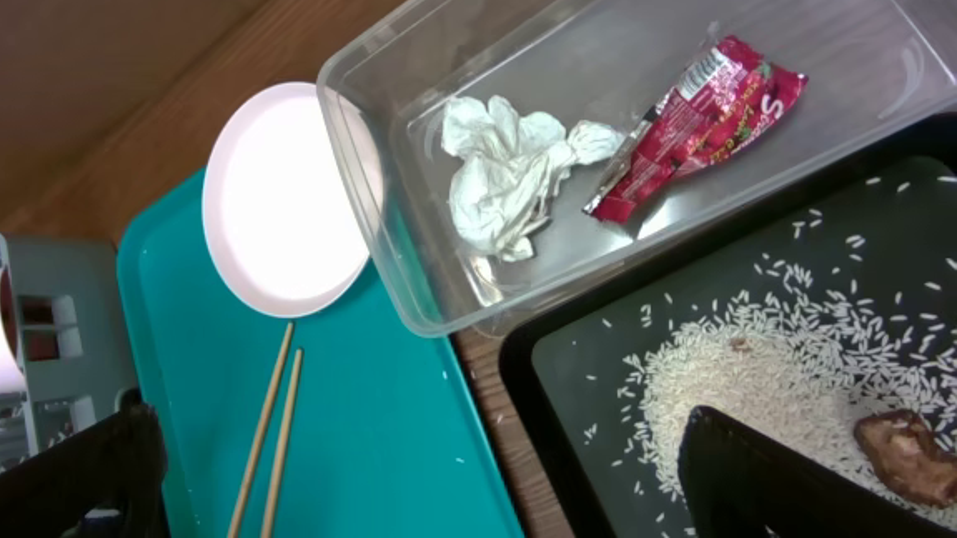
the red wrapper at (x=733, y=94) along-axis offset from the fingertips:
24.8 cm
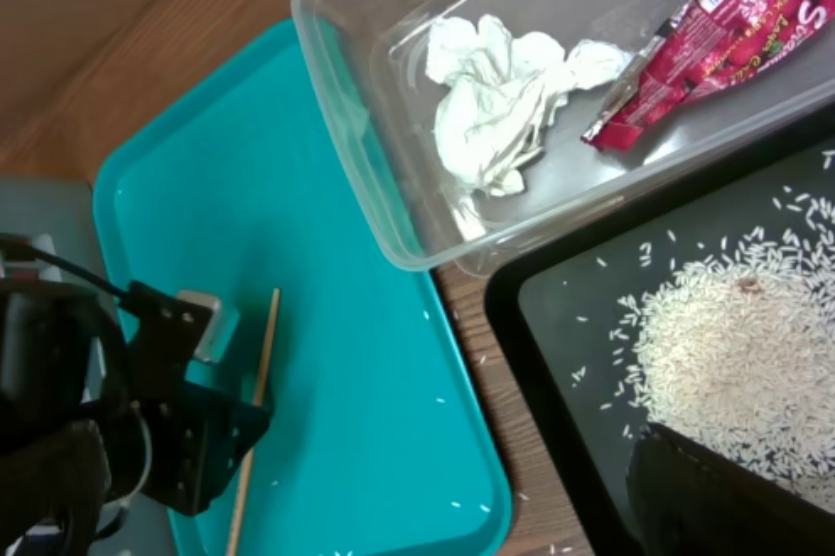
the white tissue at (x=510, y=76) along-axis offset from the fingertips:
27.6 cm
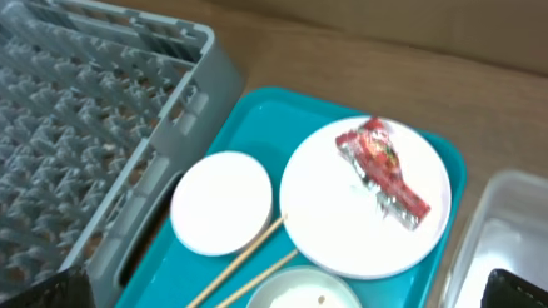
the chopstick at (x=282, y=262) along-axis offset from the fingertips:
27.8 cm
